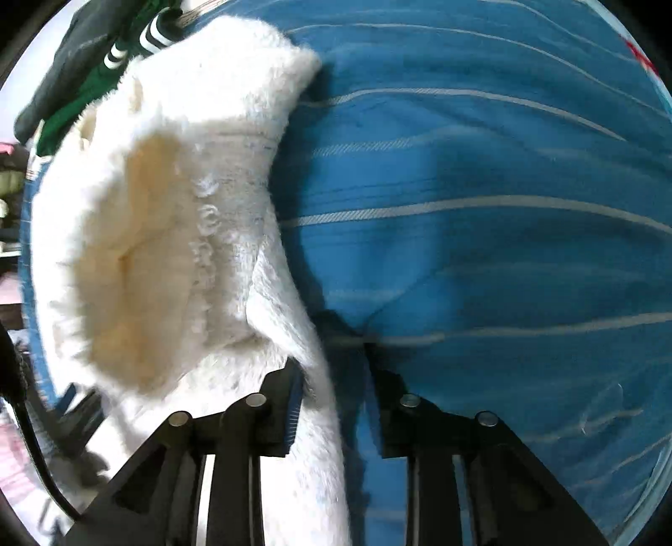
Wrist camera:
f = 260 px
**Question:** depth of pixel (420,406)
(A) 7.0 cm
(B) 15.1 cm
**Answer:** A

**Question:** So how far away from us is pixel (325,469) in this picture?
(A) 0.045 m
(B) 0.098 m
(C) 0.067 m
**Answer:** B

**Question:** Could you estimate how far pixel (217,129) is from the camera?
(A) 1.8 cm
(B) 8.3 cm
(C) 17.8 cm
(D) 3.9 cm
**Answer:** B

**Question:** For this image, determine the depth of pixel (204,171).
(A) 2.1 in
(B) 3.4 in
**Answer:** B

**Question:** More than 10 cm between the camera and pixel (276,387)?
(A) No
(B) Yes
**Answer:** A

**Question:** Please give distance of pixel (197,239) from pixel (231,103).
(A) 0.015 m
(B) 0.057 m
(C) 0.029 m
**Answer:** B

